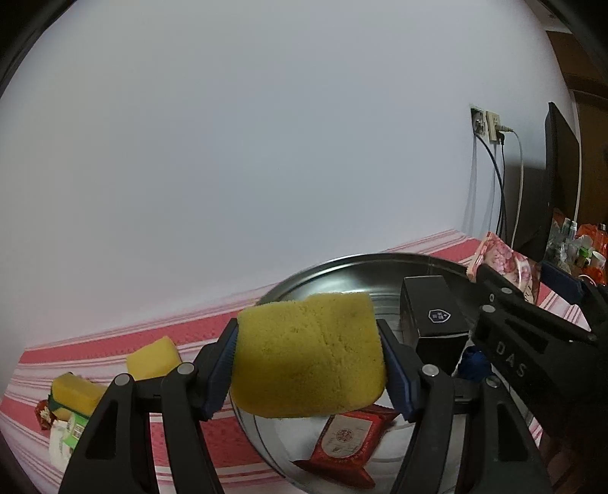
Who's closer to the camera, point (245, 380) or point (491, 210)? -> That would be point (245, 380).
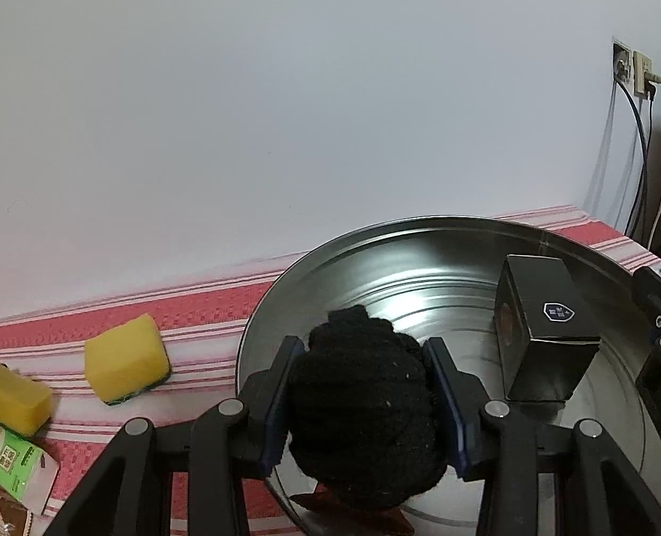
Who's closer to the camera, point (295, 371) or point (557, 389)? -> That would be point (295, 371).
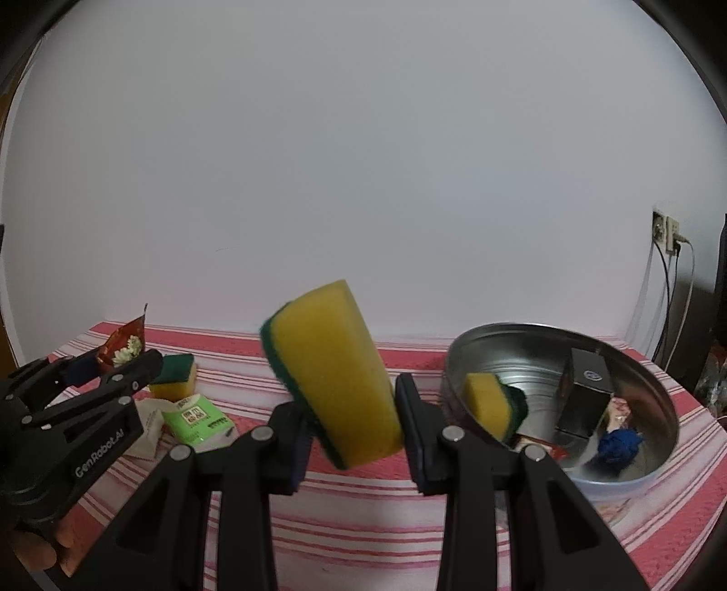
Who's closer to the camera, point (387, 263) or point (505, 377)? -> That would be point (505, 377).
